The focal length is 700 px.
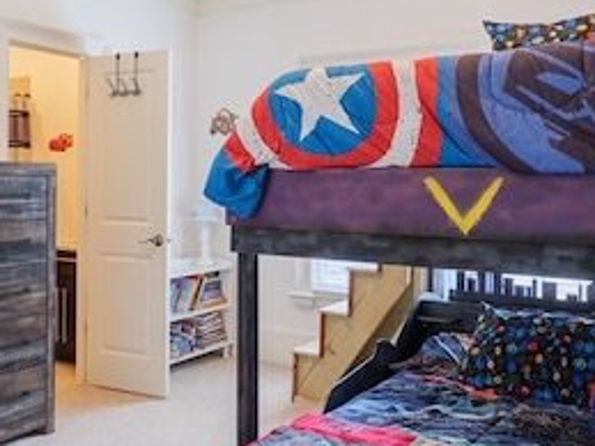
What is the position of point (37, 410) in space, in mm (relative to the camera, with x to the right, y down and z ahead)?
(-1306, 933, 3548)

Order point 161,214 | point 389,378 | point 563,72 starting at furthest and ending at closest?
point 161,214 → point 389,378 → point 563,72

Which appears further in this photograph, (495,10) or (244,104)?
(244,104)

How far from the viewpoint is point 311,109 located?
1.89m

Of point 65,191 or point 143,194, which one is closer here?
point 143,194

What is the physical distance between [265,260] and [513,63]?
11.3 feet

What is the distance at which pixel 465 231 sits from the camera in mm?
1760

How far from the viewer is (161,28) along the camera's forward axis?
15.9 ft

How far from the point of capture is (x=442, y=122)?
67.8 inches

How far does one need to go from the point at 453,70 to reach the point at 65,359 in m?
4.19

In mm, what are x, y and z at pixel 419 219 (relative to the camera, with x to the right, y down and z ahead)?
(311, -12, 1819)

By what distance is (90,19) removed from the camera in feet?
14.1

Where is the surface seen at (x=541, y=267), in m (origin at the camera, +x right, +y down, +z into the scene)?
(0.58, 0.10, 1.70)

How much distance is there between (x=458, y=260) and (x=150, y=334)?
2.73 metres

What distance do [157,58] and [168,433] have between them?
2.10 metres

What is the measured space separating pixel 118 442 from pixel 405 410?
64.9 inches

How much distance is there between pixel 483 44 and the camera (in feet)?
13.6

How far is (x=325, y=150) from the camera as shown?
1.89 m

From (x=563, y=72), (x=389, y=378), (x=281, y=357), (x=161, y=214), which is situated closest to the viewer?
(x=563, y=72)

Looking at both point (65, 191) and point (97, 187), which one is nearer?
point (97, 187)

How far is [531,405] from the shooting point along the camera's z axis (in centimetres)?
260

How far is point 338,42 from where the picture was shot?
462cm

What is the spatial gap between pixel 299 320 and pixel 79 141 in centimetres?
190
